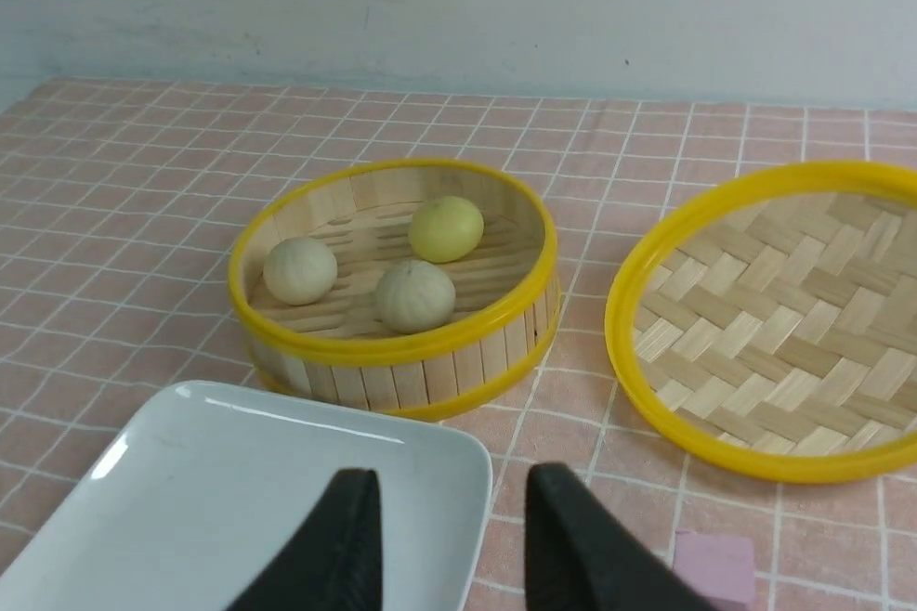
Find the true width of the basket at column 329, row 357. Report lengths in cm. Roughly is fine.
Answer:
21 cm
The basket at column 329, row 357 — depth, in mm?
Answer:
494 mm
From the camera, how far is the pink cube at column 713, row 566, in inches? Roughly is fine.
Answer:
15 in
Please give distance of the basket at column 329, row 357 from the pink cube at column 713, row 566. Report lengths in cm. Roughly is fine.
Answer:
23 cm
